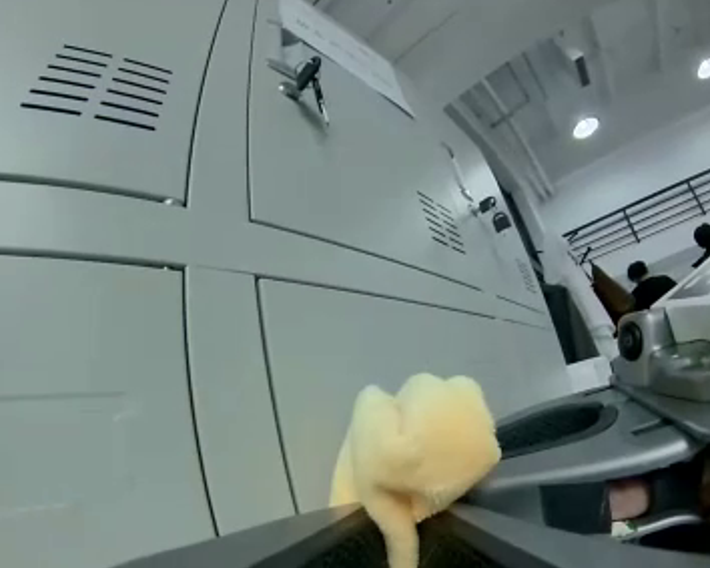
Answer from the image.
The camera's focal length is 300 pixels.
Question: What's the distance from my viewpoint to the point at (590,241)?
1) 98 centimetres
2) 451 centimetres
3) 968 centimetres
4) 210 centimetres
Answer: 2

Question: Given the point at (339,432) and the point at (454,320), return the one closer to the camera.
1) the point at (339,432)
2) the point at (454,320)
Answer: 1

Question: what depth is the point at (181,366) at
1) 6 centimetres
2) 10 centimetres
Answer: 2

Question: Give the 3D distance separating the point at (339,432) and the point at (454,320).
1) 3 centimetres
2) 7 centimetres
3) 33 centimetres
4) 15 centimetres
Answer: 4

